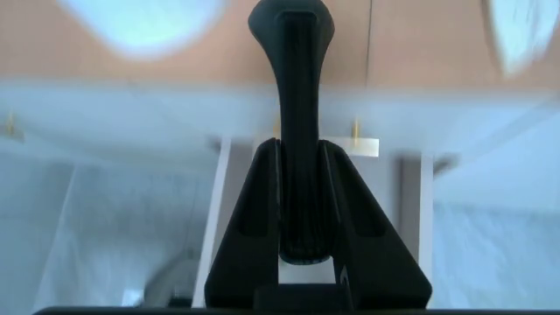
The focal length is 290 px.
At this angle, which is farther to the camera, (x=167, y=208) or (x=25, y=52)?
(x=167, y=208)

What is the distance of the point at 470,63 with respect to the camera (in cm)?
19.1

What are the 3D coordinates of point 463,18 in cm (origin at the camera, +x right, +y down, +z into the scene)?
(12.9, -9.6, 19.7)

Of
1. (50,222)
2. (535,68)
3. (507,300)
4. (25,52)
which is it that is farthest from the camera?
(50,222)

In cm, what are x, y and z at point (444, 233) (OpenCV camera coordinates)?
(49.8, 23.0, 85.6)

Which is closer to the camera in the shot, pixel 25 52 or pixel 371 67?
pixel 371 67

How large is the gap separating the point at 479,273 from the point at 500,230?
0.14 m

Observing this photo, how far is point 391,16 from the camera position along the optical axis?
0.681ft

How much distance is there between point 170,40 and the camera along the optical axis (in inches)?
9.76

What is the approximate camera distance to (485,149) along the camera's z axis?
0.32 meters

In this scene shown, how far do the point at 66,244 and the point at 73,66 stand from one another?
47.02 inches

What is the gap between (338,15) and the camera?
22.2cm

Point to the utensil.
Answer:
(291, 104)

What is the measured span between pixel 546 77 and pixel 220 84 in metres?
0.22

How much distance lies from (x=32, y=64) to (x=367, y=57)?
0.32m

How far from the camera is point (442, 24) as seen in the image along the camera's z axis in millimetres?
198

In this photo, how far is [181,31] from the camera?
247 millimetres

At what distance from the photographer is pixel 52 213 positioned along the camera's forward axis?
1082 millimetres
